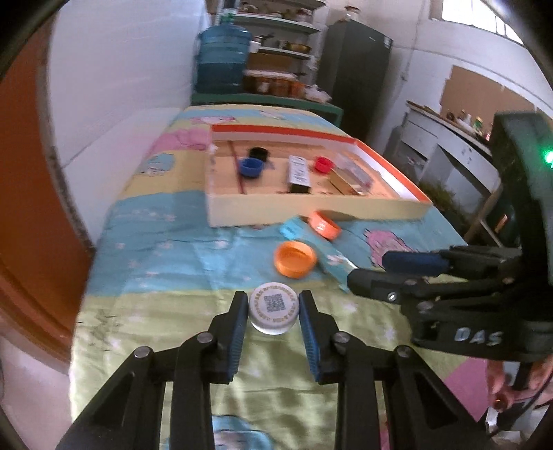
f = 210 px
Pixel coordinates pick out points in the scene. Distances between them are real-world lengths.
A straight line from point (264, 280) to point (215, 118) would be 49.4 cm long.
The distance from the camera to point (415, 198) is 27.4 cm.
Point (264, 280) lies at roughly 15.5 cm from the camera.
The distance between the lens and point (207, 261) is 15.8 cm.
Between point (215, 118) and point (447, 178), the one more in the foreground is point (215, 118).
The direct distance between point (446, 195) and point (447, 178) works out to 22.9 cm.
